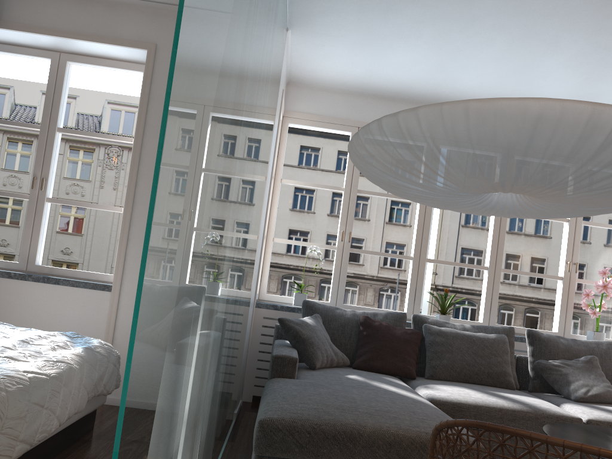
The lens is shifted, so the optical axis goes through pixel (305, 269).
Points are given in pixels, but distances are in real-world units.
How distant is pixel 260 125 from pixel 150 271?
190 centimetres

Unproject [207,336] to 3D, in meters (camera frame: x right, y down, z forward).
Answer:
(-0.31, 0.21, 1.69)

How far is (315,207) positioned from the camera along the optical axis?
2428 inches

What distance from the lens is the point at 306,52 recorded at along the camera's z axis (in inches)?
162

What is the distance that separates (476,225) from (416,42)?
5223 centimetres

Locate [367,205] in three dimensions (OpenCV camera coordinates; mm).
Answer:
(6941, -7246, 59884)

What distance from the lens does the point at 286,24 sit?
142 inches

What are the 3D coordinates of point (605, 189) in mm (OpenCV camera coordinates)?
(1136, -302, 2007)

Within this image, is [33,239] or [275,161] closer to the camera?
[33,239]

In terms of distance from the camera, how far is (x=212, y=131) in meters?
1.28

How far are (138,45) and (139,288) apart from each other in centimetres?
343

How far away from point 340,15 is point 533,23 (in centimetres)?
122

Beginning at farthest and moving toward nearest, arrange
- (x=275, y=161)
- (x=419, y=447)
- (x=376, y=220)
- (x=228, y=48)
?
(x=376, y=220) → (x=275, y=161) → (x=419, y=447) → (x=228, y=48)

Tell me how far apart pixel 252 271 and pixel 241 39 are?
2.04 metres

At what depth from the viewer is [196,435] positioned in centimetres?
175

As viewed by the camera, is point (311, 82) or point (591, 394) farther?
point (311, 82)

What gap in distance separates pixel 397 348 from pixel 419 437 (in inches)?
65.5

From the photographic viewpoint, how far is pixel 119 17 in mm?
3745

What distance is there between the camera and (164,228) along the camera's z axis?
3.05 ft

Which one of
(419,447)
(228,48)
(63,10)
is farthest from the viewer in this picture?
(63,10)

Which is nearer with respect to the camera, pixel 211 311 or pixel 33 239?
pixel 211 311

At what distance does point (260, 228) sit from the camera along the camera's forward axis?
3770mm

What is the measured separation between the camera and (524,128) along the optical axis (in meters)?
1.74
